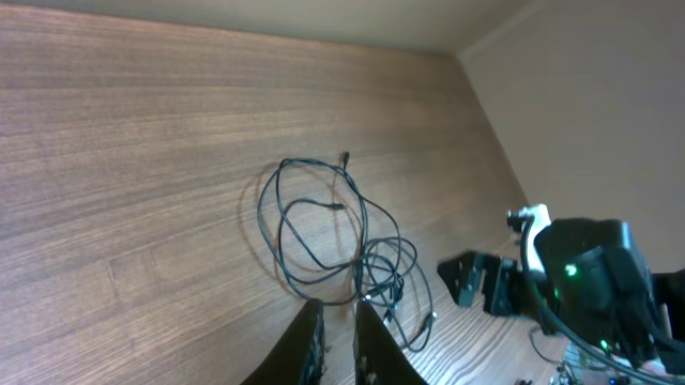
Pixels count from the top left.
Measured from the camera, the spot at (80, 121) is 353 mm away.
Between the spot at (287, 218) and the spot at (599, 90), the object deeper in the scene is the spot at (599, 90).
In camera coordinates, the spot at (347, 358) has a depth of 444 mm.
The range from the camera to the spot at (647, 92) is 740 mm.
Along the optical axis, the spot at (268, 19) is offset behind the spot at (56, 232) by 235 mm.
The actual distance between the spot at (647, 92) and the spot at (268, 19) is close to 800 mm.
